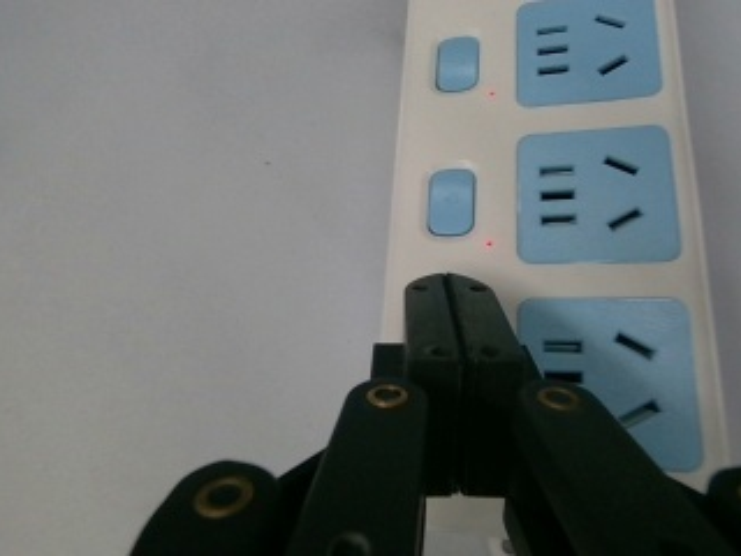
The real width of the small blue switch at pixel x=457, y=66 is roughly 1.1 centimetres.
